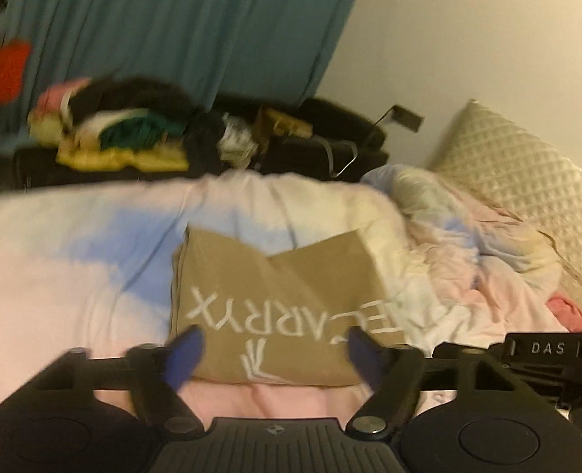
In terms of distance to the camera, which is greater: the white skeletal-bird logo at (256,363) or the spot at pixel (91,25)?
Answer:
The spot at pixel (91,25).
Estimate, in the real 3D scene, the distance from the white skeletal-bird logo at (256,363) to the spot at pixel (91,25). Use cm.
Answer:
141 centimeters.
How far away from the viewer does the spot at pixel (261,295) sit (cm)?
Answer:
34 centimeters.
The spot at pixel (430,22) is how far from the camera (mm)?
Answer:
1247 millimeters.
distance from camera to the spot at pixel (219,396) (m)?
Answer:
0.27 meters.
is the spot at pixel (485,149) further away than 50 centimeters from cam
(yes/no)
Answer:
Yes.
